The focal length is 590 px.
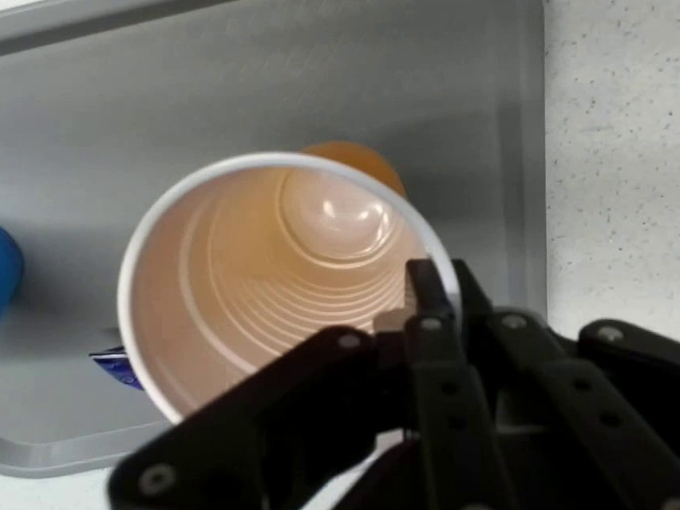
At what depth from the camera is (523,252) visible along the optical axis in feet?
1.131

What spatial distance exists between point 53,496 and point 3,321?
176 mm

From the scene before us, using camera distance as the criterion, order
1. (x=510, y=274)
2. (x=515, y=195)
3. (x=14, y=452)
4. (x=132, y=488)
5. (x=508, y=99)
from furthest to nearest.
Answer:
(x=14, y=452) > (x=510, y=274) > (x=515, y=195) > (x=508, y=99) > (x=132, y=488)

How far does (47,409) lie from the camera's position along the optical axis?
0.397 meters

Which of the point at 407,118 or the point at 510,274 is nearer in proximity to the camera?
the point at 407,118

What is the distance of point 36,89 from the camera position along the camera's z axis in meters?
0.276

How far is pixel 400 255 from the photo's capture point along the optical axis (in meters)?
0.228

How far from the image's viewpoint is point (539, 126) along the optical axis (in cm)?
29.8

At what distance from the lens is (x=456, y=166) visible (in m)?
0.311

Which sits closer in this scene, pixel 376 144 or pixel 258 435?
pixel 258 435

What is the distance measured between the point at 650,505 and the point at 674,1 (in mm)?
276

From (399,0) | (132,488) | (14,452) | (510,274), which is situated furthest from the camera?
(14,452)

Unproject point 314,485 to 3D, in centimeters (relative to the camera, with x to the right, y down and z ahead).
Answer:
(-0.5, 4.5, 11.4)

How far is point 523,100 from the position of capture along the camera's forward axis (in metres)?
0.290

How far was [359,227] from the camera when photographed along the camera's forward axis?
0.239 metres

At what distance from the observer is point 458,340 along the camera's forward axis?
0.123 metres

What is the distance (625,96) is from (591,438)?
0.853ft

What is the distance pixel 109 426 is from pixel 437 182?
0.928 ft

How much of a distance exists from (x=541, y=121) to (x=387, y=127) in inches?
3.06

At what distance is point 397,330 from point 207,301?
0.074 meters

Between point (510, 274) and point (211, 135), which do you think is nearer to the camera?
point (211, 135)

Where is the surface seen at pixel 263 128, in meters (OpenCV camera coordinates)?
(-0.038, -0.064, 0.293)

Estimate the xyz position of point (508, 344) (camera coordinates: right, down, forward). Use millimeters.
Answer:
(34, 18, 120)
